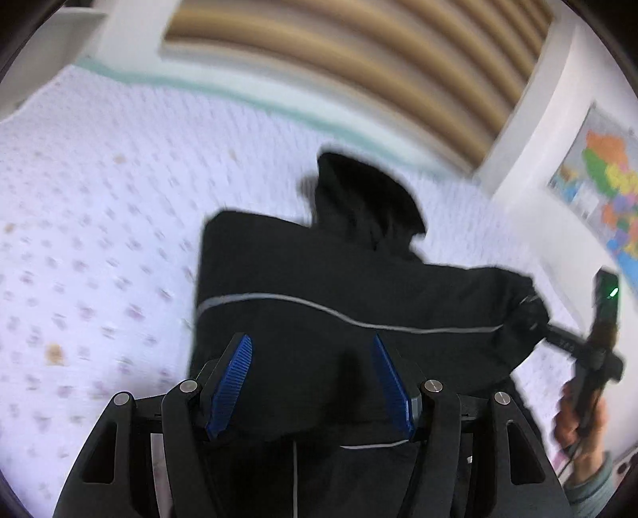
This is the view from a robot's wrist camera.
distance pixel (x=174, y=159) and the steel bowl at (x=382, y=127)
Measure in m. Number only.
no steel bowl visible
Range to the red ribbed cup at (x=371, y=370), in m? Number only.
red ribbed cup not visible
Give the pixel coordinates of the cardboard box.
cardboard box not visible
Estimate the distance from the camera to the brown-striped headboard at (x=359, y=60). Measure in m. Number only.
0.603
